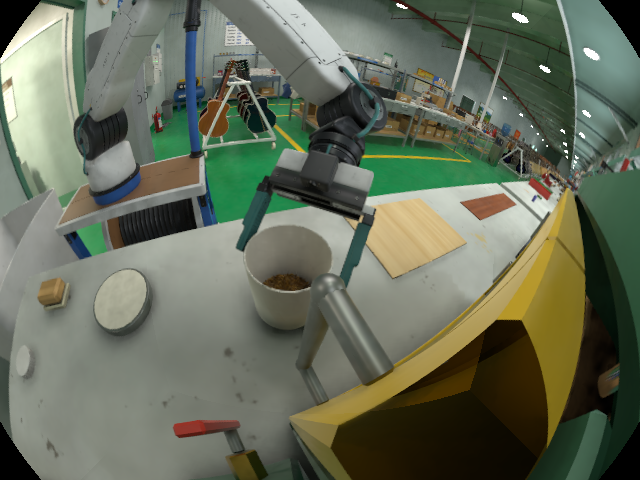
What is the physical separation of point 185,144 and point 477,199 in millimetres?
3508

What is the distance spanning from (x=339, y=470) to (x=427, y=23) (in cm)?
1062.3

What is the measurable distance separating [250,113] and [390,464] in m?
2.984

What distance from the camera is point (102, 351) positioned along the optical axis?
170 mm

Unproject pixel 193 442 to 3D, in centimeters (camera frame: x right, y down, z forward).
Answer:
(-13.5, 21.7, 13.8)

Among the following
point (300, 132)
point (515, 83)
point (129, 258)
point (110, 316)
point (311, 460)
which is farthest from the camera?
point (515, 83)

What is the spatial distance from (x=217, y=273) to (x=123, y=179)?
17.07 inches

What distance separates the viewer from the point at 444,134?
13.882 ft

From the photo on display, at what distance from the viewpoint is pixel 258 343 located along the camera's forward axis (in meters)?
0.243

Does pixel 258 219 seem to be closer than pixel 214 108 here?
Yes

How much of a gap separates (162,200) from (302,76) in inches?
18.16

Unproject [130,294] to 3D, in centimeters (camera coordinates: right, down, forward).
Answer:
(-27.1, 7.8, 22.8)

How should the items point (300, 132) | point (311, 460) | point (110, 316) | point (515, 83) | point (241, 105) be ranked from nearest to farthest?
point (311, 460) < point (110, 316) < point (241, 105) < point (300, 132) < point (515, 83)

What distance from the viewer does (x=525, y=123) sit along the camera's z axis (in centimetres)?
1365.3

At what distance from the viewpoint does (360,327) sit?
68 millimetres

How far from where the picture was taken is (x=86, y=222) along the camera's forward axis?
35.9cm

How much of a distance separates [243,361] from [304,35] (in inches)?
15.86

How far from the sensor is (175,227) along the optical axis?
792mm

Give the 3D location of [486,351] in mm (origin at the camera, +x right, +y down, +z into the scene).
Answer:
(42, 28, 40)

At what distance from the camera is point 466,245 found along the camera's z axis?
445mm

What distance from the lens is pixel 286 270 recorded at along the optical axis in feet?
1.004

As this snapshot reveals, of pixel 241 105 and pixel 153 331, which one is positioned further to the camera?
pixel 241 105

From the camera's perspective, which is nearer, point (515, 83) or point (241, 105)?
point (241, 105)
